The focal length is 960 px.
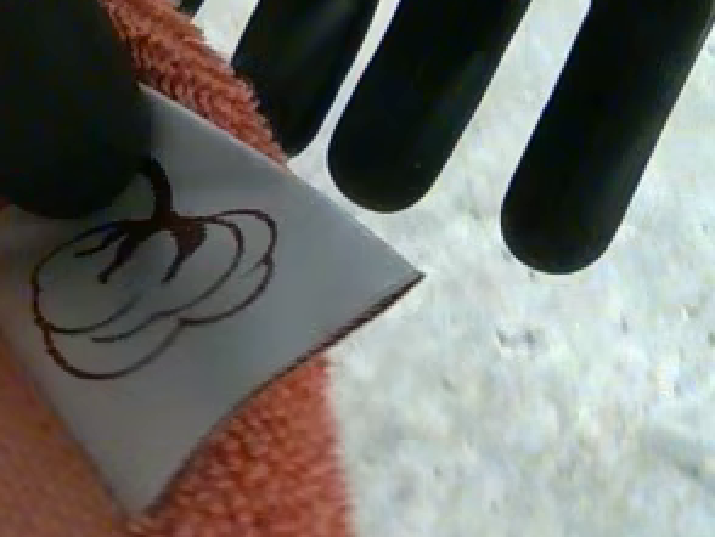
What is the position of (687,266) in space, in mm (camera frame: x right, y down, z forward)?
(216, -2, 658)

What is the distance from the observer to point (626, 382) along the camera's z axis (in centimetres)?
64.0

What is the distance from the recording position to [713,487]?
0.62 metres

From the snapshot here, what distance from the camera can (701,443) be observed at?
626 millimetres

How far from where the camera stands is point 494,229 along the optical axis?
2.208ft

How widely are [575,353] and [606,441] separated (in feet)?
0.19

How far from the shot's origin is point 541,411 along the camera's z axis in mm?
638

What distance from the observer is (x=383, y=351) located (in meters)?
0.66

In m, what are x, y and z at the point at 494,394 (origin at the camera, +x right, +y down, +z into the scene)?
(0.088, 0.082, 0.643)

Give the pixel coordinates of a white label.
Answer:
(186, 304)

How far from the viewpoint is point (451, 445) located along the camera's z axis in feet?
2.09

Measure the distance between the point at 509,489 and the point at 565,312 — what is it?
122mm

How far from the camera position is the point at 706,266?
2.156ft

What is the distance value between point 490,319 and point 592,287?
7.1 centimetres
